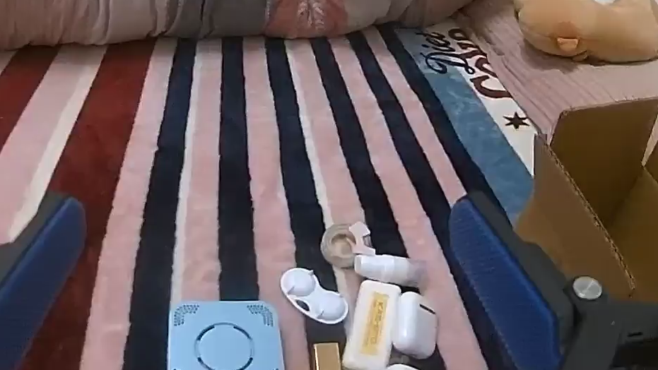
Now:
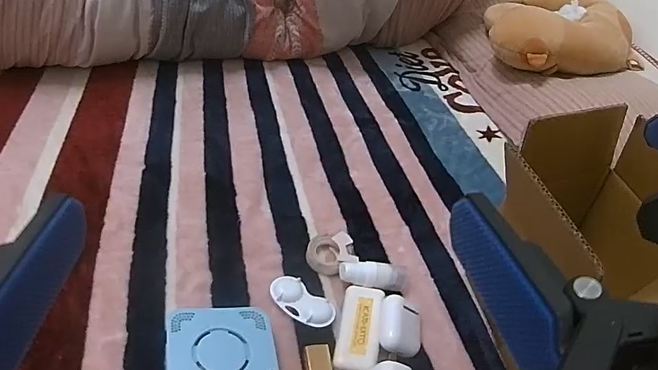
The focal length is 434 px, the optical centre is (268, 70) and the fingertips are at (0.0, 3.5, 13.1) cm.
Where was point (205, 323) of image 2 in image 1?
[209, 317]
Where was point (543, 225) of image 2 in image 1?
[570, 223]
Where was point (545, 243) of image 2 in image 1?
[555, 243]
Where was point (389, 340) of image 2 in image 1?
[402, 340]
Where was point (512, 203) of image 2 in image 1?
[539, 197]
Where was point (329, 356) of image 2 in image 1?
[339, 356]
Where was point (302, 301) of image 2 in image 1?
[314, 296]
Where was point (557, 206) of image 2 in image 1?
[585, 203]
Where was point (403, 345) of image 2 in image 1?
[417, 346]
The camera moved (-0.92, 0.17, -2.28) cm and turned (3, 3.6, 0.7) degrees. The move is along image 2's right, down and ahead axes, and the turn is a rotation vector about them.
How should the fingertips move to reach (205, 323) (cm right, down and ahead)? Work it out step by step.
Match in image 1: (209, 317)
Lens distortion: too large to triangulate
Estimated depth ≈ 28.4 cm
Right of the camera ≈ -4.8 cm
Down from the camera ≈ 19.1 cm
Offset = (right, down, depth) − fingertips = (-4.8, 19.1, 28.4) − (0.0, 3.5, 13.1) = (-4.8, 15.6, 15.3) cm
Would closing now pinch that exact spot? no
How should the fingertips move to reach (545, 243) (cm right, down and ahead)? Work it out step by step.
Match in image 1: (555, 243)
Lens distortion: too large to triangulate
Estimated depth ≈ 22.8 cm
Right of the camera ≈ 18.4 cm
Down from the camera ≈ 11.5 cm
Offset = (right, down, depth) − fingertips = (18.4, 11.5, 22.8) − (0.0, 3.5, 13.1) = (18.4, 8.0, 9.7) cm
Would closing now pinch that exact spot? no
